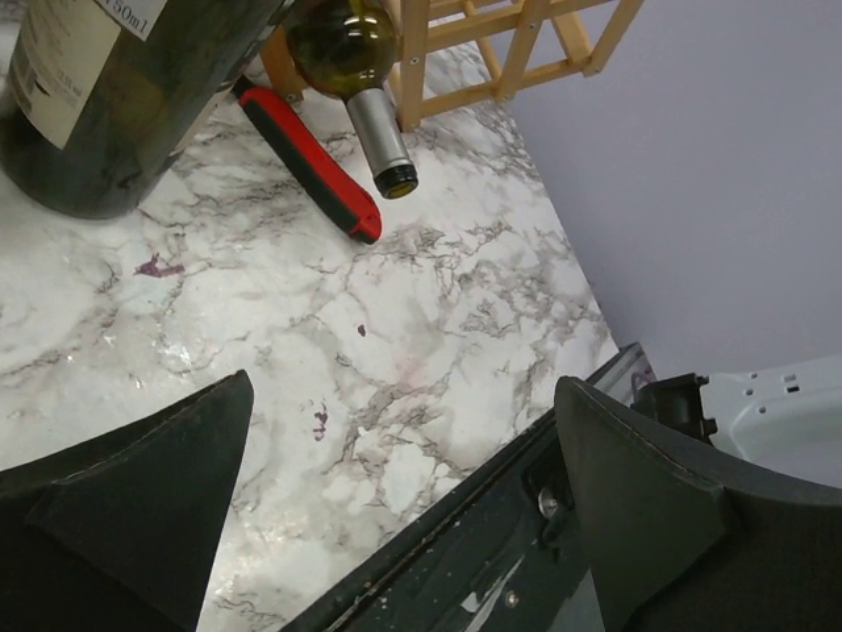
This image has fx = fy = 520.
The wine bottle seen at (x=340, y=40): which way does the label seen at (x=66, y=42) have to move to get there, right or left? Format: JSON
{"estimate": "right"}
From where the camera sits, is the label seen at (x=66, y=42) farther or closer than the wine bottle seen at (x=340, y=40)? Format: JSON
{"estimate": "closer"}
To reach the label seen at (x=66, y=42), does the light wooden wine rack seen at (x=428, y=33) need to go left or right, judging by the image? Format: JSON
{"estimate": "left"}
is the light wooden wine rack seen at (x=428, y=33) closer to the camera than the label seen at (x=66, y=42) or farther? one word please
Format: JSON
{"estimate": "farther"}
